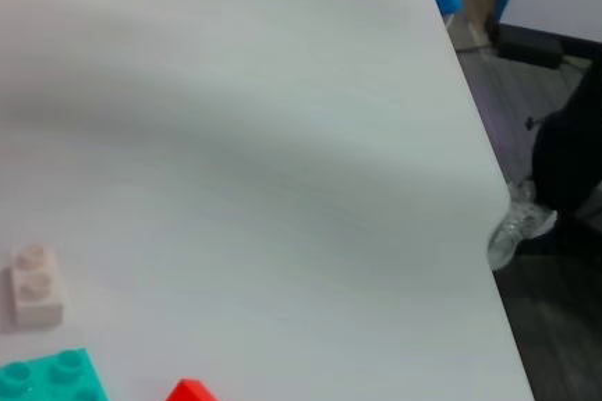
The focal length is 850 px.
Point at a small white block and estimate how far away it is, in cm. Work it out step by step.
Position in the image: (36, 281)
Edge pixels: (13, 287), (60, 283)
Size in the image = √((60 − 13)² + (287 − 283)²) = 47 px
Actual size ≈ 1.6 cm
Depth = focal length × actual size / size in the image = 850 × 1.6 / 47 = 28.9 cm
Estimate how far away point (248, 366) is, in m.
0.299
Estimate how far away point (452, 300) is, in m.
0.352
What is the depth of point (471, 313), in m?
0.348
